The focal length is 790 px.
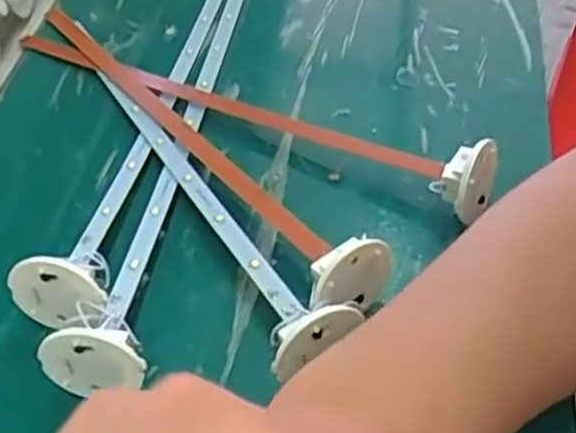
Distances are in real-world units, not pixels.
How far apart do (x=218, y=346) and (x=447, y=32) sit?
23.5 centimetres

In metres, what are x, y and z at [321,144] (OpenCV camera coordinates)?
(0.016, -0.035, 0.388)

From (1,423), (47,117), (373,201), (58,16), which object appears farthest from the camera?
(58,16)

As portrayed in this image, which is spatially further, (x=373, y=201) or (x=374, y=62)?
(x=374, y=62)

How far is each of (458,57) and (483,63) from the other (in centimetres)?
1.4

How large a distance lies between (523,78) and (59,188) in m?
0.249

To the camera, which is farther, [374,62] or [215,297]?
[374,62]

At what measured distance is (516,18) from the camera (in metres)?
0.456

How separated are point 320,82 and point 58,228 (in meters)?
0.159

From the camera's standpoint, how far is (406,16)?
464 millimetres

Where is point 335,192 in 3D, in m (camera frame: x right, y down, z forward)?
(0.024, -0.012, 0.397)

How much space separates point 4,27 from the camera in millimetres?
462

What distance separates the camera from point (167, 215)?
0.370m

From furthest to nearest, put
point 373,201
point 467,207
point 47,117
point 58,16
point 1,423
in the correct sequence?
point 58,16 → point 47,117 → point 373,201 → point 467,207 → point 1,423

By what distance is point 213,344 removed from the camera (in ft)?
1.087

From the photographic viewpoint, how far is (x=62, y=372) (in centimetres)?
30.6

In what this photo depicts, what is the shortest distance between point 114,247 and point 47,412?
0.073m

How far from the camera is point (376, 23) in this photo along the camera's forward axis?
454mm

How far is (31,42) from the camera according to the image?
471 mm

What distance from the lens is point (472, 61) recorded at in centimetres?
43.8

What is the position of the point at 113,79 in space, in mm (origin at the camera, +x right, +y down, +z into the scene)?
(-96, -76, 440)

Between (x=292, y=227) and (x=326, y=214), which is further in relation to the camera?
(x=326, y=214)

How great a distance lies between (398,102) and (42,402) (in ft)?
0.751
